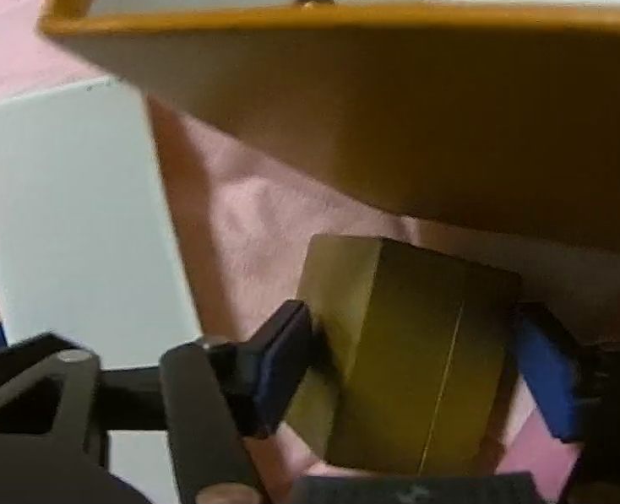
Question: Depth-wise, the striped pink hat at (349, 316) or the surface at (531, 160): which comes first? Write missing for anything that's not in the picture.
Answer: missing

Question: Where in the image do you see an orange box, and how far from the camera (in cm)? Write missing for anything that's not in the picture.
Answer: (598, 121), 7.1 centimeters

